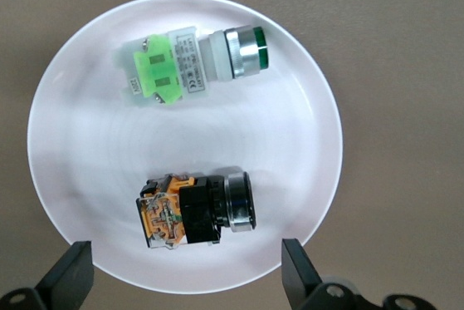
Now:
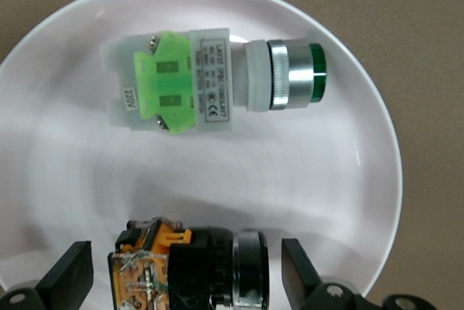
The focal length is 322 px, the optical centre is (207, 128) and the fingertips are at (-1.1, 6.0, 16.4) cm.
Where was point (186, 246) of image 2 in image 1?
[191, 187]
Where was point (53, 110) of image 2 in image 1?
[82, 103]
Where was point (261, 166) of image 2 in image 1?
[238, 123]
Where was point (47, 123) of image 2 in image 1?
[79, 113]
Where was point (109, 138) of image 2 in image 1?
[124, 117]
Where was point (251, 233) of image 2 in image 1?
[238, 173]
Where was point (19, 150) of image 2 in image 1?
[61, 137]
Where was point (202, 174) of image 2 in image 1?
[195, 135]
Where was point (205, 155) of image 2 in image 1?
[195, 120]
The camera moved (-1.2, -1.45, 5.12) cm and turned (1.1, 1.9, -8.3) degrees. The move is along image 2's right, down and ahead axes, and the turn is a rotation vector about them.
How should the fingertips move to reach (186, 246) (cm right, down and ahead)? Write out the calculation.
Match in image 1: (191, 187)
Lens distortion: small
Corrected for the turn = (191, 187) rotated by (-1.1, -1.9, 8.3) degrees = (171, 190)
Shift in y = 190 - 246 = -56 px
Pixels from centre = 190 - 128 = 62 px
Depth = (focal length × move down - pixels from centre × move ahead) / shift = (322 × (-1.45) - 62 × 5.12) / (-56) = (-466.9 - 317.44) / (-56) = -784.34 / (-56) = 14.0 cm
Right of the camera = (x - centre x) × depth / focal length = (186 - 207) × 14.0 / 322 = -0.9 cm
Down from the camera = (y - centre y) × depth / focal length = (246 - 128) × 14.0 / 322 = 5.1 cm
From the fingertips = (right, down, depth) - fingertips = (-0.9, 5.1, 14.0) - (-1.1, 6.0, 16.4) = (0.2, -0.9, -2.4) cm
Between the fingers? maybe
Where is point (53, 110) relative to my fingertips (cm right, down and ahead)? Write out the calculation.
Match in image 1: (82, 103)
Lens distortion: small
Corrected for the turn = (82, 103) rotated by (-1.1, -1.9, 8.3) degrees = (74, 90)
Shift in x = 74 - 53 = 21 px
Pixels from centre = 74 - 207 = -133 px
Depth = (focal length × move right - pixels from centre × move ahead) / shift = (322 × (-1.2) - (-133) × 5.12) / 21 = (-386.4 - (-680.96)) / 21 = 294.56 / 21 = 14.0 cm
Right of the camera = (x - centre x) × depth / focal length = (53 - 207) × 14.0 / 322 = -6.7 cm
Down from the camera = (y - centre y) × depth / focal length = (110 - 128) × 14.0 / 322 = -0.8 cm
From the fingertips = (right, down, depth) - fingertips = (-6.7, -0.8, 14.0) - (-1.1, 6.0, 16.4) = (-5.6, -6.8, -2.4) cm
Between the fingers? no
